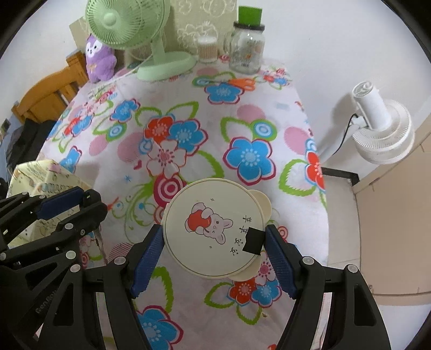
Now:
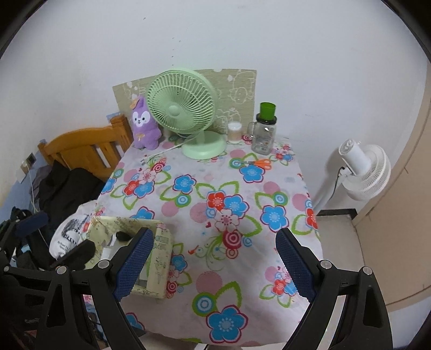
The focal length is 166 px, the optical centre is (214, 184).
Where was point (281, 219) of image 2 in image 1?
[261, 163]
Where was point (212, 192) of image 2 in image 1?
[156, 117]
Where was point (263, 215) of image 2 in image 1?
[230, 152]
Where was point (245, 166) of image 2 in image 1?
[215, 85]
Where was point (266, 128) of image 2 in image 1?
[248, 37]
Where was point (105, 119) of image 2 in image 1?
[65, 60]
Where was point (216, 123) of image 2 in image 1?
[186, 42]
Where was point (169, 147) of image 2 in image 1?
[123, 74]
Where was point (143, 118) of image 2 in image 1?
[95, 47]
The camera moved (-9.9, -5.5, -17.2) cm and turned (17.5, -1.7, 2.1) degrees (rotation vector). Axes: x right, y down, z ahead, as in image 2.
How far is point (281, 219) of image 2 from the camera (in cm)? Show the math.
Match in image 1: (261, 163)
Lens distortion: too large to triangulate
Depth ≈ 41.0 cm
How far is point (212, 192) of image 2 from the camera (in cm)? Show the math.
Match in image 1: (156, 117)
Lens distortion: too large to triangulate
Depth ≈ 48.7 cm
